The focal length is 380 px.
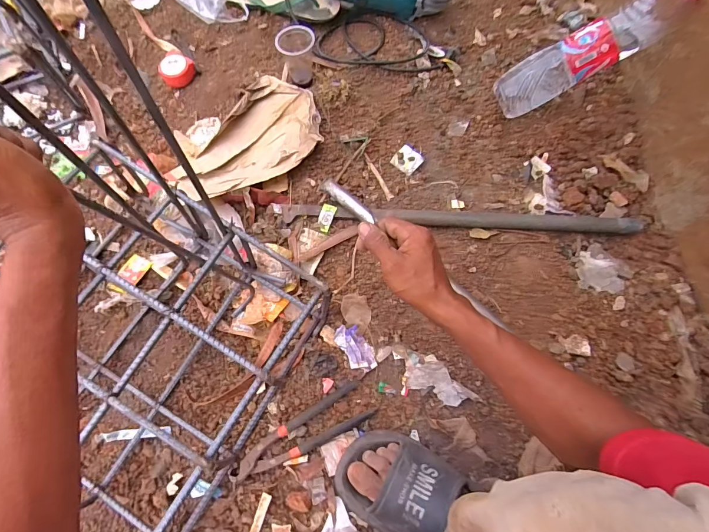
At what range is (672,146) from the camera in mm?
687

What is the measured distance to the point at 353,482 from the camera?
1.600 ft

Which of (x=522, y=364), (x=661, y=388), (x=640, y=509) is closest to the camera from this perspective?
(x=640, y=509)

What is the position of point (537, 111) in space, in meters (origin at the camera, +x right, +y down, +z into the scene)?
(0.369, -0.315, 0.785)

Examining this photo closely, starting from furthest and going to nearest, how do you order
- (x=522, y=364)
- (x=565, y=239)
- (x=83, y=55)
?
(x=83, y=55), (x=565, y=239), (x=522, y=364)

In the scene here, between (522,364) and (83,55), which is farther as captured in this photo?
(83,55)

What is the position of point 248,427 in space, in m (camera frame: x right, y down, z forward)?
(-0.157, 0.237, 0.543)

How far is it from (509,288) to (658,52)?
1.685 ft

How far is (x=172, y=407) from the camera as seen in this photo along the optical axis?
0.548 metres

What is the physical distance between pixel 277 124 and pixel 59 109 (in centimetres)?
43.3

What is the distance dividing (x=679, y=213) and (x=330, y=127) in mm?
629

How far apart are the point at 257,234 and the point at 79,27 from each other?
2.027 feet

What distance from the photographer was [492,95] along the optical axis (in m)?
0.785

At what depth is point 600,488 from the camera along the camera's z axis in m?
0.182

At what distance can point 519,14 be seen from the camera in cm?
85.7

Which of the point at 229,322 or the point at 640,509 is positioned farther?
the point at 229,322

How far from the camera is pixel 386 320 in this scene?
2.016ft

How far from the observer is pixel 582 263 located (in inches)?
25.62

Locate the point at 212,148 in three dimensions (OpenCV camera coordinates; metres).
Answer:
(-0.264, -0.216, 0.683)

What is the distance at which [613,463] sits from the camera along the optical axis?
0.287 meters

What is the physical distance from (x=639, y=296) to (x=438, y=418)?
1.257 ft

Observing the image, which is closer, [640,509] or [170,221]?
[640,509]

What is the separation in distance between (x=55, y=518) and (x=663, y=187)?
91.7cm
